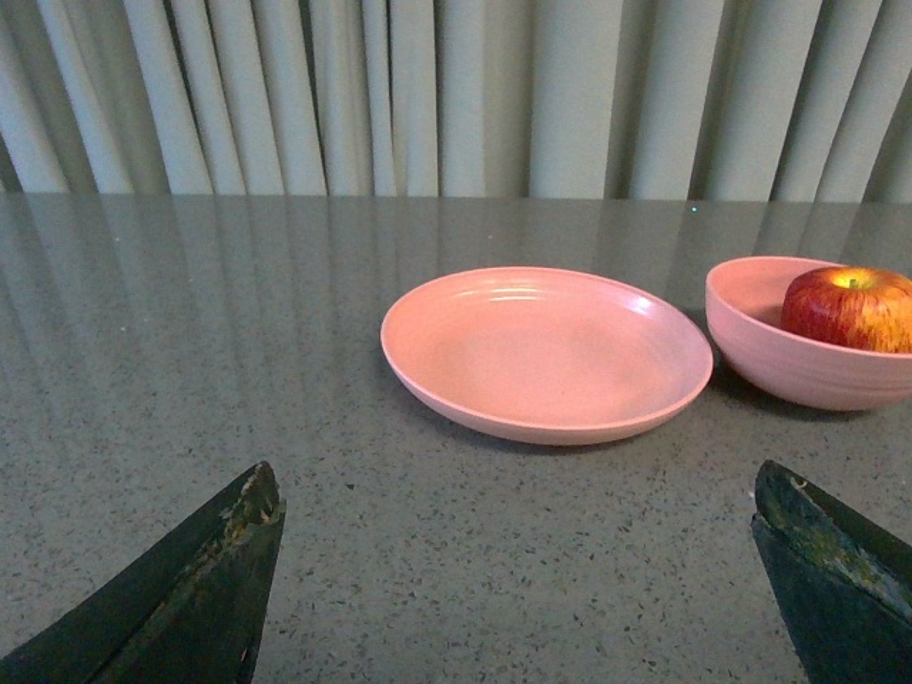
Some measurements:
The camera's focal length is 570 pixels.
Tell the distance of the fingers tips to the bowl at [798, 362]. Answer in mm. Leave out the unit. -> 251
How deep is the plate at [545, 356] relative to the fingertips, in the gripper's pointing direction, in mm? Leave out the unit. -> 237
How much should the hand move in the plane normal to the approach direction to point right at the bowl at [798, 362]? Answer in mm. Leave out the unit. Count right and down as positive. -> (167, 81)
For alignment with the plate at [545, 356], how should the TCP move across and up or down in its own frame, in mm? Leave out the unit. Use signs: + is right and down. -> (49, 117)
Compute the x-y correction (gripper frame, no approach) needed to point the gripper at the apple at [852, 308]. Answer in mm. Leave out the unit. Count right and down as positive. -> (208, 65)
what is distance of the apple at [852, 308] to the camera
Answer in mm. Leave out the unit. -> 307
